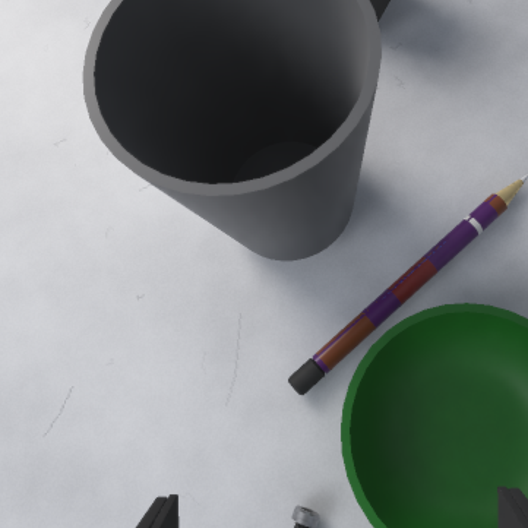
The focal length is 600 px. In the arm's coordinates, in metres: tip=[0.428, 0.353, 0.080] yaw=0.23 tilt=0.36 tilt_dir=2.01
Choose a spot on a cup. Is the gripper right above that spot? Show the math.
Cup: pixel (242, 87)
Spot straight below the gripper: (351, 489)
Offset right in the picture: about -0.033 m
Offset up in the picture: about 0.139 m
Picture right, in the arm's axes = (cos(yaw), sin(yaw)) = (cos(0.23), sin(0.23)) = (0.974, 0.228)
Picture up, in the arm's axes = (-sin(yaw), cos(yaw)) = (-0.228, 0.974)
Move = offset right * picture right + offset up * picture up = -0.033 * (0.974, 0.228) + 0.139 * (-0.228, 0.974) = (-0.064, 0.128) m
Goal = tip + move = (0.428, 0.353) + (-0.064, 0.128) = (0.364, 0.481) m
Length of the move = sqrt((-0.064)^2 + 0.128^2) = 0.143 m
Lined up (within 0.02 m)? 0.143 >= 0.02, so no
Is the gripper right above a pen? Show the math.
Pen: pixel (402, 288)
Spot straight below the gripper: (351, 489)
Offset right in the picture: about 0.022 m
Offset up in the picture: about 0.070 m
Picture right, in the arm's axes = (cos(yaw), sin(yaw)) = (cos(0.23), sin(0.23)) = (0.974, 0.228)
Picture up, in the arm's axes = (-sin(yaw), cos(yaw)) = (-0.228, 0.974)
Move = offset right * picture right + offset up * picture up = 0.022 * (0.974, 0.228) + 0.070 * (-0.228, 0.974) = (0.005, 0.073) m
Goal = tip + move = (0.428, 0.353) + (0.005, 0.073) = (0.433, 0.426) m
Length of the move = sqrt(0.005^2 + 0.073^2) = 0.073 m
Lined up (within 0.02 m)? 0.073 >= 0.02, so no
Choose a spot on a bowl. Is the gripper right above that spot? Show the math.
Bowl: pixel (471, 436)
Spot straight below the gripper: (351, 489)
Offset right in the picture: about 0.043 m
Offset up in the picture: about 0.018 m
Picture right, in the arm's axes = (cos(yaw), sin(yaw)) = (cos(0.23), sin(0.23)) = (0.974, 0.228)
Picture up, in the arm's axes = (-sin(yaw), cos(yaw)) = (-0.228, 0.974)
Move = offset right * picture right + offset up * picture up = 0.043 * (0.974, 0.228) + 0.018 * (-0.228, 0.974) = (0.038, 0.027) m
Goal = tip + move = (0.428, 0.353) + (0.038, 0.027) = (0.466, 0.380) m
Length of the move = sqrt(0.038^2 + 0.027^2) = 0.047 m
Lined up (within 0.02 m)? 0.047 >= 0.02, so no
